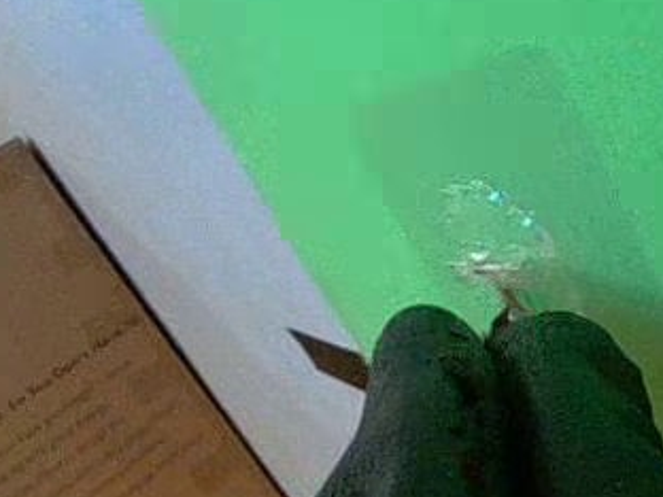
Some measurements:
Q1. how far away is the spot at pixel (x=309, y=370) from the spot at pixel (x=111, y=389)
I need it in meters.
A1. 0.306 meters

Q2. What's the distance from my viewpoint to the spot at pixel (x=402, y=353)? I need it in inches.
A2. 3.5 inches

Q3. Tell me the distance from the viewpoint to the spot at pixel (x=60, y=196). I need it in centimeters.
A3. 56.0 centimeters

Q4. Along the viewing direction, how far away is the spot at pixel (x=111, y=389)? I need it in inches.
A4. 22.3 inches

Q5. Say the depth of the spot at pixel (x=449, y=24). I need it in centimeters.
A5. 9.5 centimeters

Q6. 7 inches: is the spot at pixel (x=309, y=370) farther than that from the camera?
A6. yes

